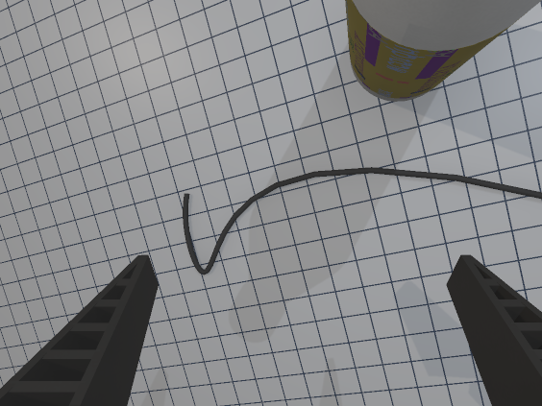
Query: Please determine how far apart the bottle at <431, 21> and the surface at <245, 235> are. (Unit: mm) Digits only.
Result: 204
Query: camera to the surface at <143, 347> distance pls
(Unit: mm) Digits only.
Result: 310
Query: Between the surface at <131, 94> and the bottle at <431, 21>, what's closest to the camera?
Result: bottle at <431, 21>
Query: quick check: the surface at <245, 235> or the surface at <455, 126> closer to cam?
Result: surface at <455, 126>
